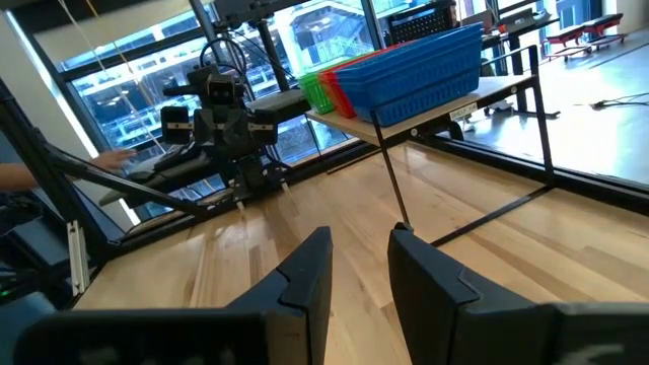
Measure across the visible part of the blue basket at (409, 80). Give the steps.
Physical span ~ 7.2 cm
Edge pixels: (406, 45), (431, 108)
Span in the image = sqrt((431 - 406)**2 + (108 - 45)**2) = 68 px
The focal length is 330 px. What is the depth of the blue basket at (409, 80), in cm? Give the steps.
Distance from the camera = focal length * physical span / span in the image = 330 * 7.2 / 68 = 34.9 cm
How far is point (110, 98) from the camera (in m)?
3.023
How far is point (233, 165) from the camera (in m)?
0.746
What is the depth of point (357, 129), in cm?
41.9
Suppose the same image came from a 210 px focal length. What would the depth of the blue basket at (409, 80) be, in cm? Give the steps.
Distance from the camera = focal length * physical span / span in the image = 210 * 7.2 / 68 = 22.2 cm
